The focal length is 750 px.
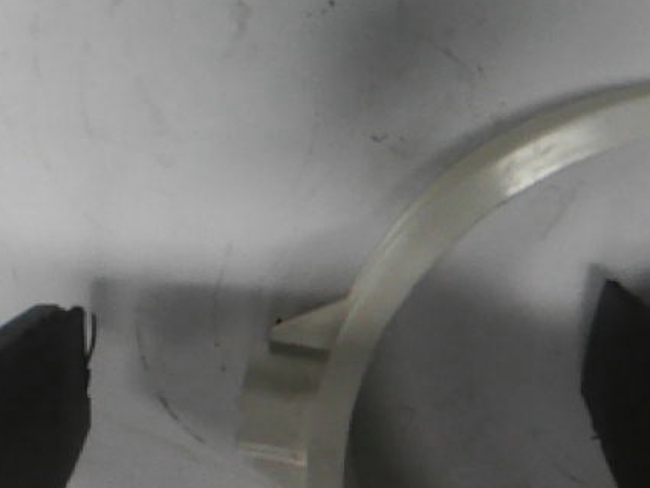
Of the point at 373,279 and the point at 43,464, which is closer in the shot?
the point at 43,464

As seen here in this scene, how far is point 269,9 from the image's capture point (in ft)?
0.39

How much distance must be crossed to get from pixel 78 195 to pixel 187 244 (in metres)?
0.02

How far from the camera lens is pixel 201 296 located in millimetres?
131

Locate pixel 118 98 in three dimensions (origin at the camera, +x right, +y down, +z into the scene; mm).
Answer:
(-35, -24, 126)

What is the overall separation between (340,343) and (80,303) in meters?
0.05

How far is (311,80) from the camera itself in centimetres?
12.2

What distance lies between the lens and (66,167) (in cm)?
12.9

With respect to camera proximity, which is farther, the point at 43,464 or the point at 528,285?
the point at 528,285

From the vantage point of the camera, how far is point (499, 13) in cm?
11.6

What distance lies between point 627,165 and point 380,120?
4.0cm

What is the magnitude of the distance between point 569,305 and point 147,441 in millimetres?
77

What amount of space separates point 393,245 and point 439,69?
2.9cm

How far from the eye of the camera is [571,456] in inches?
5.13

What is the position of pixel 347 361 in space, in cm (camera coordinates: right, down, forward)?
(0.3, 1.8, 11.5)

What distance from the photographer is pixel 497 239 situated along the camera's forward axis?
124 millimetres

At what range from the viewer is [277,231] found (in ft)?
0.42

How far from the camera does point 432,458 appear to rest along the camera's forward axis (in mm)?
133

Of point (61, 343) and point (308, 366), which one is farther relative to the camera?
point (308, 366)

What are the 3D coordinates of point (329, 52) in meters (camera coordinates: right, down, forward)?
(0.001, -0.031, 0.120)

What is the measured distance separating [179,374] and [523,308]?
0.06 metres
